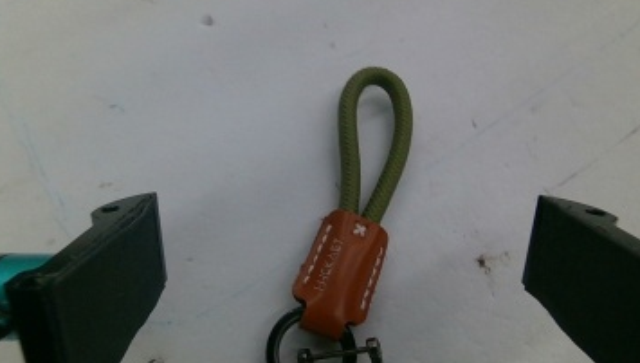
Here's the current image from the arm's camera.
Compare the spot at x=586, y=318 with the keychain near x=343, y=271: which one is closer to the camera?
The spot at x=586, y=318

In this image, is the spot at x=192, y=230 over 0.1m away from the camera? Write 1 for yes and 0 for no.
1

Answer this for the image: the spot at x=89, y=302 closer to the camera than the spot at x=128, y=167? Write 1 for yes and 0 for no.
1

